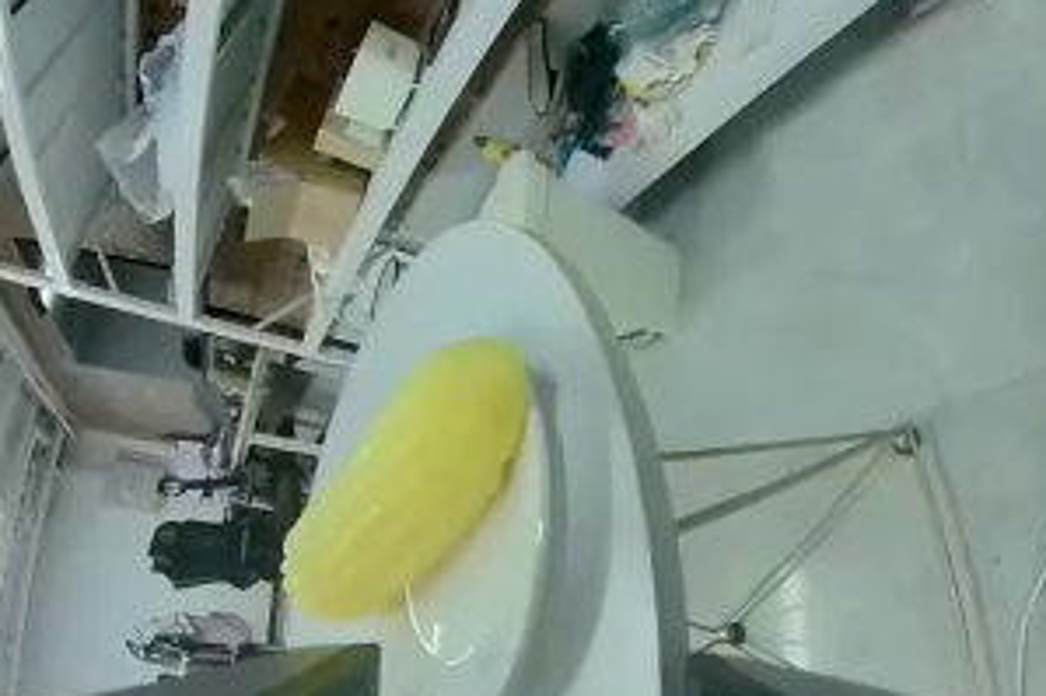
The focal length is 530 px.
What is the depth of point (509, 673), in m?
0.127
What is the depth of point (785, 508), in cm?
71.4
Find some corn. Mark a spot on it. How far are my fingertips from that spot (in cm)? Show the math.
Where the fingertips would meet: at (499, 650), depth ≈ 10.7 cm
Corn: at (428, 470), depth ≈ 14.4 cm
Ahead = object depth - fingertip depth = 14.4 - 10.7 = 3.7 cm
Right of the fingertips ≈ -2.2 cm
Down from the fingertips ≈ -3.4 cm
Distance = sqrt(ahead^2 + right^2 + down^2) = sqrt(3.7^2 + (-2.2)^2 + (-3.4)^2) = 5.5 cm
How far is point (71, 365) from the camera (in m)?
3.105
